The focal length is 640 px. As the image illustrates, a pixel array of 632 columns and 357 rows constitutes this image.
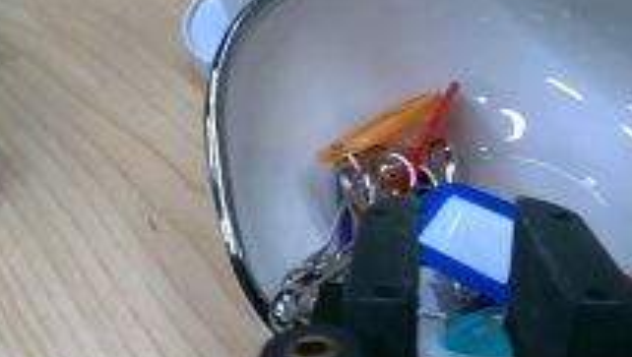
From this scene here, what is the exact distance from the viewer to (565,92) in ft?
0.56

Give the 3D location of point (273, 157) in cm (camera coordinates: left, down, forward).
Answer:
(1.0, -0.5, 16.1)

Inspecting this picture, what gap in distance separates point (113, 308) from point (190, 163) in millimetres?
60

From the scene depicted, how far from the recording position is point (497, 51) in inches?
6.91

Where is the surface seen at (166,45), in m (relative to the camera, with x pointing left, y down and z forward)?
(0.062, -0.056, 0.291)

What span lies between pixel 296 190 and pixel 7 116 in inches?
6.92

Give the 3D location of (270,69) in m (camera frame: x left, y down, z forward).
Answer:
(0.010, -0.026, 0.159)

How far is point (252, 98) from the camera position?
15.6 cm

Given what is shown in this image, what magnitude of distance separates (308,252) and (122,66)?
171 millimetres

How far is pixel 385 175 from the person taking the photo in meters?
0.16

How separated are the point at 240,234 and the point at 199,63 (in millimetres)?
135

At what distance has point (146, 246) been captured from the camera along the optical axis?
0.23 m

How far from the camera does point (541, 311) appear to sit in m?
0.08

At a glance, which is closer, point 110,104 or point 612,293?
point 612,293

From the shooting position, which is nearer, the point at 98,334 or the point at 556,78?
the point at 556,78

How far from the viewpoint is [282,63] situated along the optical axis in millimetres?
162

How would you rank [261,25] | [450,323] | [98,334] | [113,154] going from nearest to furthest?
[450,323], [261,25], [98,334], [113,154]

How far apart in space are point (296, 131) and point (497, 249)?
0.06 m

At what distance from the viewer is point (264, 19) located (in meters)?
0.16

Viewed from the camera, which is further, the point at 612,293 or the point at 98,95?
the point at 98,95

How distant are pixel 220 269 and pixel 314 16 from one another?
0.319ft

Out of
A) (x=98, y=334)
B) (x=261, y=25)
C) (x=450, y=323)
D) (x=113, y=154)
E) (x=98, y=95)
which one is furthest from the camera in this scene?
(x=98, y=95)

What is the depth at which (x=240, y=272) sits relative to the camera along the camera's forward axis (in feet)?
0.46
